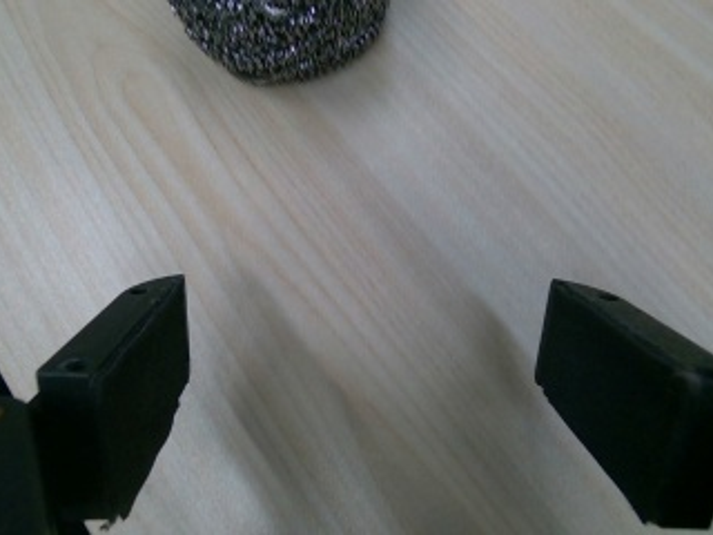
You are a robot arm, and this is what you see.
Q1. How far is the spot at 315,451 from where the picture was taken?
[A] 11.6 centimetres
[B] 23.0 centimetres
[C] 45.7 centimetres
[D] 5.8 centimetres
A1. A

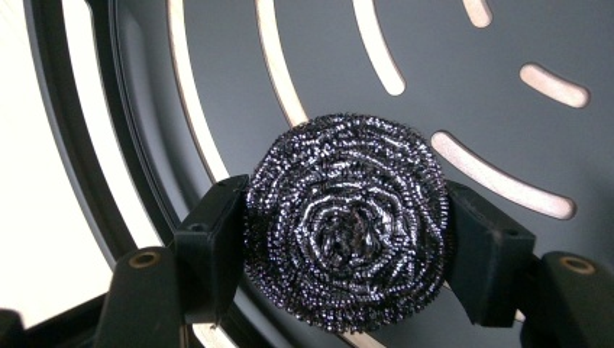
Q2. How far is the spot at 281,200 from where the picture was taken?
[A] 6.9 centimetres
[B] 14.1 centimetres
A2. A

